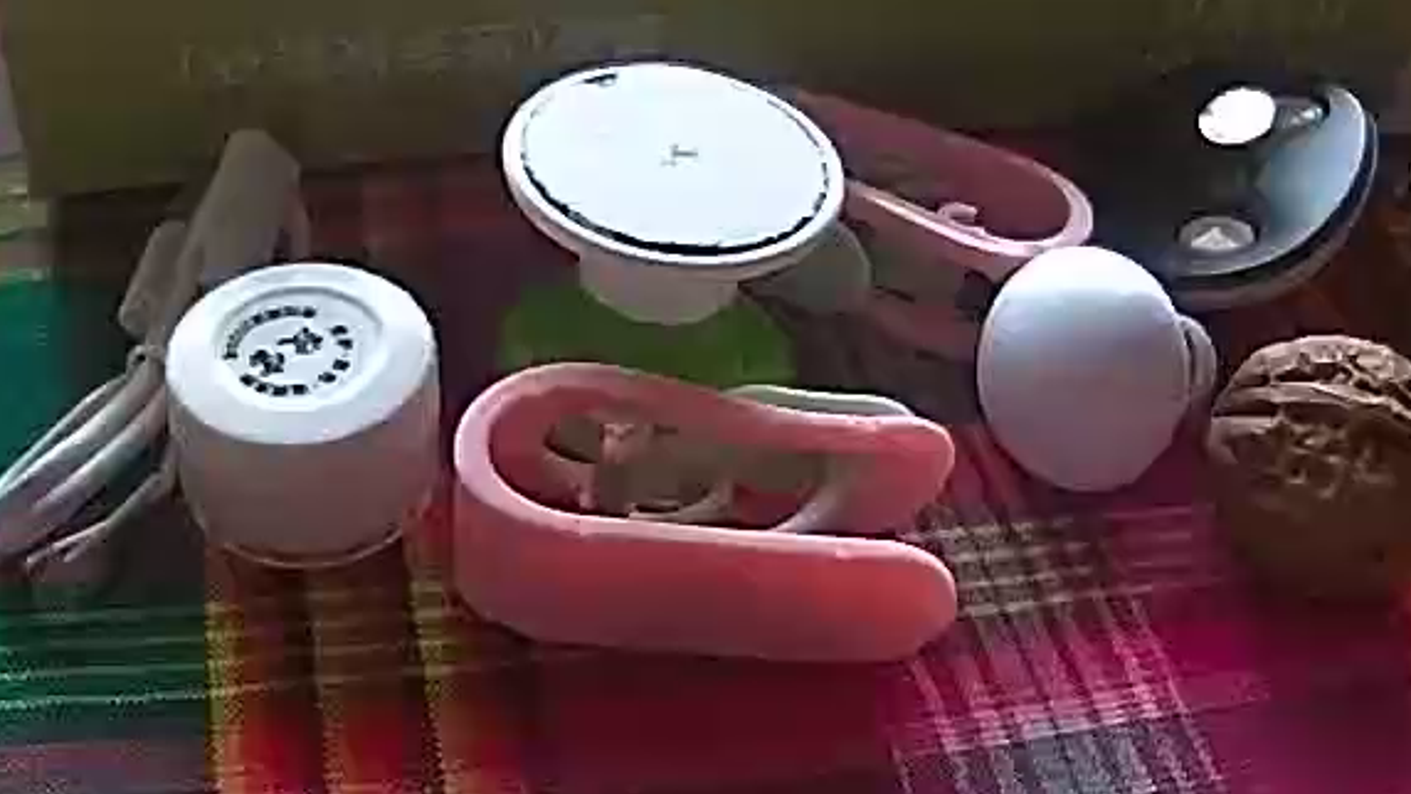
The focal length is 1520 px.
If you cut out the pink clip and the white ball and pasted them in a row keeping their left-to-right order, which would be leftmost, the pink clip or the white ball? The pink clip
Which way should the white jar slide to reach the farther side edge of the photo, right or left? Right
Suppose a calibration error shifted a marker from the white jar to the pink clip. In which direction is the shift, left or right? Right
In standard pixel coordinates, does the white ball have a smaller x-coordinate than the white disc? No
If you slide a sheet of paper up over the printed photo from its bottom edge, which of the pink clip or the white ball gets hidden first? The pink clip
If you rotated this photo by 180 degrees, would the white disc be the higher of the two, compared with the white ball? No
